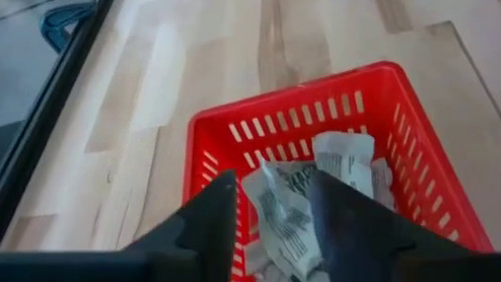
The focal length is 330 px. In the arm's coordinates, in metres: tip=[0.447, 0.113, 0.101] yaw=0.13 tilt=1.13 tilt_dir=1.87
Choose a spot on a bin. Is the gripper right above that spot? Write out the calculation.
Bin: pixel (424, 153)
Spot straight below the gripper: (311, 249)
Error right in the picture ≈ 0.055 m
Error up in the picture ≈ 0.022 m
Picture right, in the arm's axes = (cos(yaw), sin(yaw)) = (cos(0.13), sin(0.13)) = (0.992, 0.130)
Picture up, in the arm's axes = (-sin(yaw), cos(yaw)) = (-0.130, 0.992)
Move = error right × picture right + error up × picture up = 0.055 × (0.992, 0.130) + 0.022 × (-0.130, 0.992) = (0.052, 0.029) m
New position = tip + move = (0.447, 0.113) + (0.052, 0.029) = (0.499, 0.142) m
Distance to move = √(0.052² + 0.029²) = 0.060 m
Lined up (within 0.02 m)? 0.060 ≥ 0.02, so no
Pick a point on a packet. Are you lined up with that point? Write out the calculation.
Packet: pixel (284, 220)
Spot straight below the gripper: (311, 249)
Error right in the picture ≈ -0.010 m
Error up in the picture ≈ 0.014 m
Picture right, in the arm's axes = (cos(yaw), sin(yaw)) = (cos(0.13), sin(0.13)) = (0.992, 0.130)
Picture up, in the arm's axes = (-sin(yaw), cos(yaw)) = (-0.130, 0.992)
Move = error right × picture right + error up × picture up = -0.010 × (0.992, 0.130) + 0.014 × (-0.130, 0.992) = (-0.012, 0.013) m
New position = tip + move = (0.447, 0.113) + (-0.012, 0.013) = (0.435, 0.126) m
Distance to move = √((-0.012)² + 0.013²) = 0.018 m
Lined up (within 0.02 m)? 0.018 < 0.02, so yes
